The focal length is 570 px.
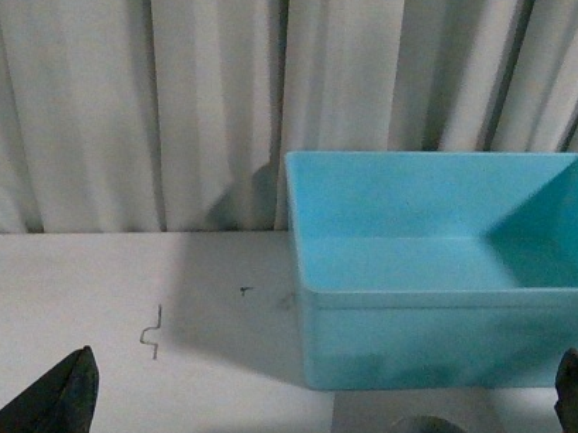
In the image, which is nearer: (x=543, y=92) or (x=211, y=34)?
(x=211, y=34)

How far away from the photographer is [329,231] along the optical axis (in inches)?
24.37

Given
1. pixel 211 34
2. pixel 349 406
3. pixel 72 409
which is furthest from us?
pixel 211 34

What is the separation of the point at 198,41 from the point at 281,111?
0.340ft

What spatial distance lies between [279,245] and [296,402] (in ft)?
0.721

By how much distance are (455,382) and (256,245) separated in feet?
0.852

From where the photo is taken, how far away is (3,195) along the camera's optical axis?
59.1 cm

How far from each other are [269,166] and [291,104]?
76 millimetres

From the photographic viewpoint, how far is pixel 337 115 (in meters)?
0.559

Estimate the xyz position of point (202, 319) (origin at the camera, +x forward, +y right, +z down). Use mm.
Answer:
(504, -78, 92)

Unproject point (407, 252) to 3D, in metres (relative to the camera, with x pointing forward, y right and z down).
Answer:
(0.603, 0.125, 0.038)

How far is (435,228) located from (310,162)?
0.534 feet

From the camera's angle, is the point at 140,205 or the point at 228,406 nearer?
the point at 228,406

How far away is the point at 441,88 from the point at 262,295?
0.272m

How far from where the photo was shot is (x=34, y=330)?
482 mm

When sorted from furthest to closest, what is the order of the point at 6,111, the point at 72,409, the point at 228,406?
1. the point at 6,111
2. the point at 228,406
3. the point at 72,409

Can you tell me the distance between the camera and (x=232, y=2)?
50.0 centimetres

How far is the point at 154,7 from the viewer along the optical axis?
492 mm

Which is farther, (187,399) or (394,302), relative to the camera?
(187,399)

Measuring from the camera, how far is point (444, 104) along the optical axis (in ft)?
1.903

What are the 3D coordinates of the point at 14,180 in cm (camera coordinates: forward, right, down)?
(58.8, -29.2, -3.9)

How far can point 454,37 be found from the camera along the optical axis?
0.547 meters

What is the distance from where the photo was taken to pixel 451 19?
0.540 m
